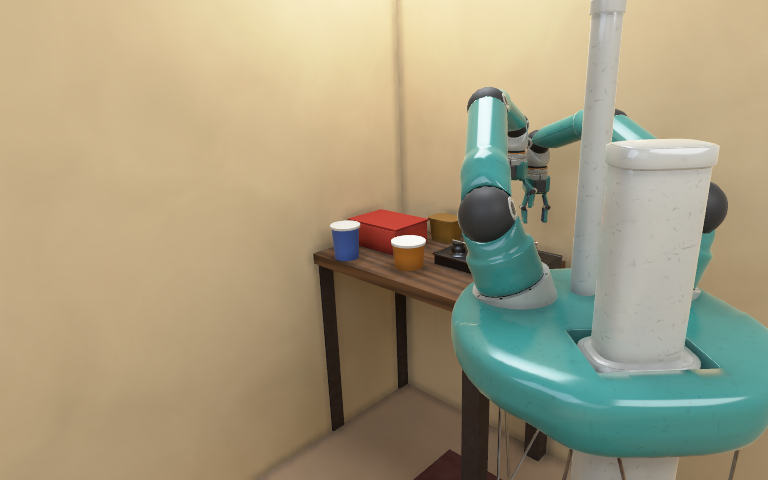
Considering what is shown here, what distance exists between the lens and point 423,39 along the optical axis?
1.858 metres

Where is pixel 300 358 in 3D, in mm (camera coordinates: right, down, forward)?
(-312, 443, 1896)

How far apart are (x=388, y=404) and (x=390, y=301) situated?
18.24 inches

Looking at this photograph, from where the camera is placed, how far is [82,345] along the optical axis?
1.340m

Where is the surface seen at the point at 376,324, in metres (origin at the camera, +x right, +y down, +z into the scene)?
(-0.032, 0.361, 2.168)

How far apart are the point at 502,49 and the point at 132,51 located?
1095 mm

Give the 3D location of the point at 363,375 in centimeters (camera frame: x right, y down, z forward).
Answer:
(-8.8, 57.9, 217.0)

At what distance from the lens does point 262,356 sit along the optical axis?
5.801 ft

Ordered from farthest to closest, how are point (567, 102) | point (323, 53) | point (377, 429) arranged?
point (377, 429)
point (323, 53)
point (567, 102)

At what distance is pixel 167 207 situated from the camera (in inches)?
56.41

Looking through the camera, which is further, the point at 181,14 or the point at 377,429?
the point at 377,429

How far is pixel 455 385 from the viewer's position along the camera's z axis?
7.141 feet

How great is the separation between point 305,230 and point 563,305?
1057mm

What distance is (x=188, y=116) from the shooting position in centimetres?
142.7

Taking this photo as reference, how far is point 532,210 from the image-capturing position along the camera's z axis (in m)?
1.714

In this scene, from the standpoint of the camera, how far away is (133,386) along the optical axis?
1.459 m

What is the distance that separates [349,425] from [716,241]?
149.9 centimetres

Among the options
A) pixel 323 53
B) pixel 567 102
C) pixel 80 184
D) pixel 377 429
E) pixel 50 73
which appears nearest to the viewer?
pixel 50 73

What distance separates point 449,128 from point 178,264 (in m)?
1.046

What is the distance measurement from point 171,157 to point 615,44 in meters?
1.135

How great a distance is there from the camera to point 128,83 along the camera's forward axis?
130.1cm

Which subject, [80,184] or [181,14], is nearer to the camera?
[80,184]

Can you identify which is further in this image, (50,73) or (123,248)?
(123,248)
